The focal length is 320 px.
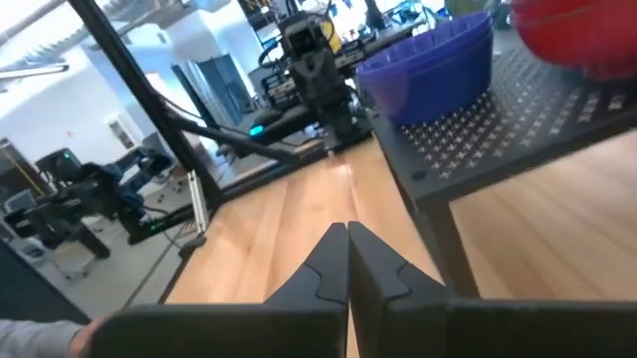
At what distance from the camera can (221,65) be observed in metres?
4.869

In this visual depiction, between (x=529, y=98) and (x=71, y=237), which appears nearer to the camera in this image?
(x=529, y=98)

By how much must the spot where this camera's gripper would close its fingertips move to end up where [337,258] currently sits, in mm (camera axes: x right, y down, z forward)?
(-5, 0, -32)

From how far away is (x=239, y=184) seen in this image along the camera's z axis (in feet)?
2.732

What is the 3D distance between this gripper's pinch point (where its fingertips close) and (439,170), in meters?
0.116

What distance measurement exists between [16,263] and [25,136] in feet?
9.434

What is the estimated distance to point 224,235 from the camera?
2.068 feet

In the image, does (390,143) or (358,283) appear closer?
(358,283)

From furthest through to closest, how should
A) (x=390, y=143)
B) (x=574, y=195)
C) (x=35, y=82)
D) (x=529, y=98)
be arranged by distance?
(x=35, y=82), (x=574, y=195), (x=390, y=143), (x=529, y=98)

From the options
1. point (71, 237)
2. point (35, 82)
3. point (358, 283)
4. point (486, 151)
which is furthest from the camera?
point (35, 82)

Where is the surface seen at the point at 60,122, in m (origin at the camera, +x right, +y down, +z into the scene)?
(-3.328, -0.758, 4.140)

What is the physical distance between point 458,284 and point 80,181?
0.798m

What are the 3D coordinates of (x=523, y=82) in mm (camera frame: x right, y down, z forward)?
(170, -82, 263)

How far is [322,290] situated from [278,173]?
71.6 centimetres

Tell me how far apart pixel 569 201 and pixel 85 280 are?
4452mm

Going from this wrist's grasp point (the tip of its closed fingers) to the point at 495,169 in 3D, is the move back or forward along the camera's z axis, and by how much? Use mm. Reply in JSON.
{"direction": "forward", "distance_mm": 69}

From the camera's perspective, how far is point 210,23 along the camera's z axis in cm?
471.4

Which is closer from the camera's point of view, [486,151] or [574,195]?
[486,151]

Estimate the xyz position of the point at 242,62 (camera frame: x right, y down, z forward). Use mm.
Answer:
(-1149, -1843, 4976)

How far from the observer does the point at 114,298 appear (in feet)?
9.115

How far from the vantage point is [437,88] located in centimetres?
25.6

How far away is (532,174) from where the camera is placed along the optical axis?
373mm

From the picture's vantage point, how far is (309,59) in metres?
0.538

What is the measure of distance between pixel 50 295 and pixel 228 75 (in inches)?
146.77

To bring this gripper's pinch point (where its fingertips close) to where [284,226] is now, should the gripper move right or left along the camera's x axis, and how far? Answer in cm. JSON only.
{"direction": "left", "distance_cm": 6.5}

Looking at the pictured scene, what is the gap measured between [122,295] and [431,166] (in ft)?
10.673

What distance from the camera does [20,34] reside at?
13.099 feet
